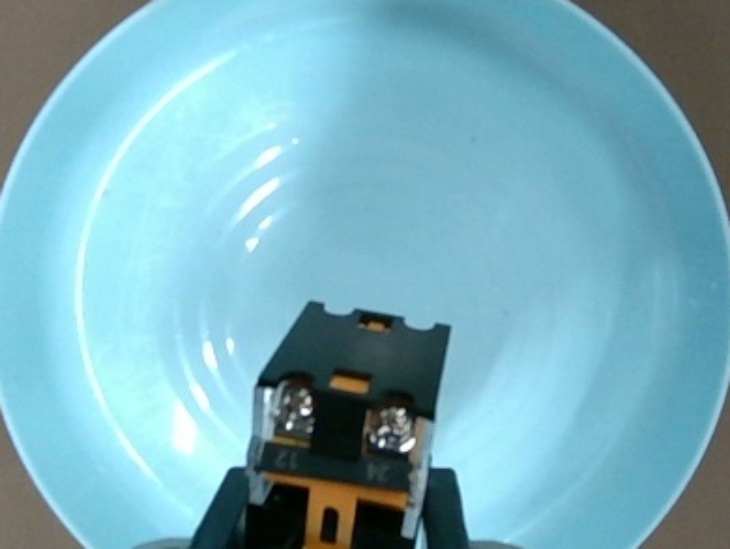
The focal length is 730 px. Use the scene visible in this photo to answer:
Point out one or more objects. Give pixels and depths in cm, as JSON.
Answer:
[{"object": "orange switch", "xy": [345, 430], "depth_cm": 12.2}]

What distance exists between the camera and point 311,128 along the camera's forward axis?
179 millimetres

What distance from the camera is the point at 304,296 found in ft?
0.621

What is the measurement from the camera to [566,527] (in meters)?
0.202

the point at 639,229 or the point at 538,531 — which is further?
the point at 538,531

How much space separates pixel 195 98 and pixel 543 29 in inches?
3.34

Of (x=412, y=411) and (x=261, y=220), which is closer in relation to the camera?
(x=412, y=411)

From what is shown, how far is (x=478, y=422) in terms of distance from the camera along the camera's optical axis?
0.198 m

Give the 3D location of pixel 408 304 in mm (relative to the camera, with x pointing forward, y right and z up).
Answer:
(190, 12, -8)

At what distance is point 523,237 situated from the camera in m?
0.185

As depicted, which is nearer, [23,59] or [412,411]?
[412,411]

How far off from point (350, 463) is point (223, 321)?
79 mm

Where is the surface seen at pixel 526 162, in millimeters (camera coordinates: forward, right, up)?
(180, 40, 28)

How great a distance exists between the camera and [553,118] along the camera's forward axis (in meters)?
0.176

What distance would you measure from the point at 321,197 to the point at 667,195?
3.38 inches

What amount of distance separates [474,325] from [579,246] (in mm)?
34

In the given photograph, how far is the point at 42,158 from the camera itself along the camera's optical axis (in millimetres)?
175

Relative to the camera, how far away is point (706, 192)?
0.169m
